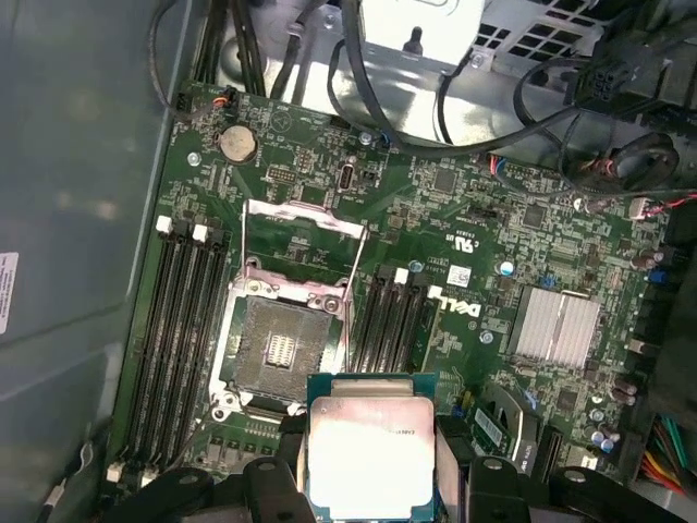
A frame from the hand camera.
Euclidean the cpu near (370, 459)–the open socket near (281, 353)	0.128 meters
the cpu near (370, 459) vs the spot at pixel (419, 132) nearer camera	the cpu near (370, 459)
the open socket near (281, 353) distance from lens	0.261 meters
